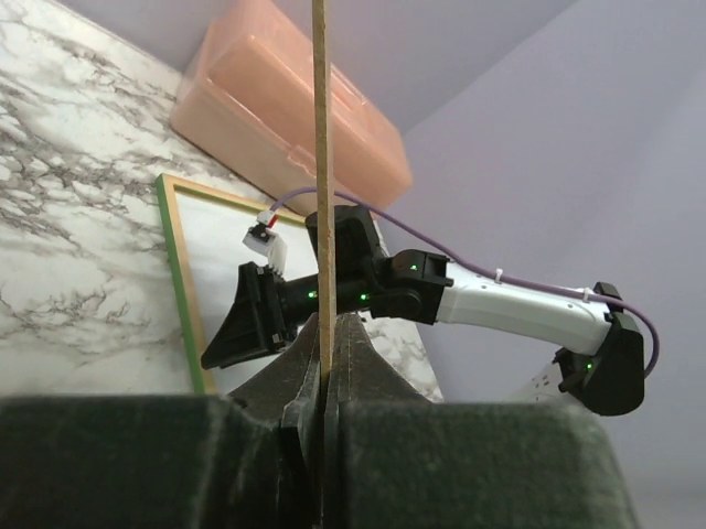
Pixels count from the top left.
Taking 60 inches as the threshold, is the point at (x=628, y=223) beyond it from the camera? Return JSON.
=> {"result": false}
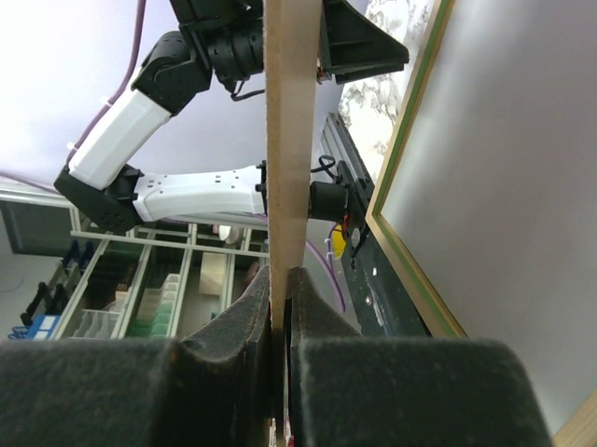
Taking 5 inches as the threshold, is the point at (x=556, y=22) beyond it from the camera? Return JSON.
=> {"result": true}
